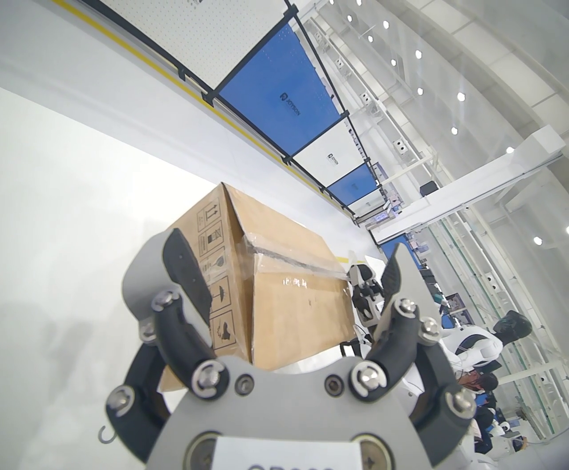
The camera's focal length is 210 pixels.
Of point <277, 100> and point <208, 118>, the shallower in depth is point <208, 118>.
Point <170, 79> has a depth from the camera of 6 ft.
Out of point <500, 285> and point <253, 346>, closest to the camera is point <253, 346>.
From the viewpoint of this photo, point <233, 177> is 7 ft away.
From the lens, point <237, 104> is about 8 ft away.
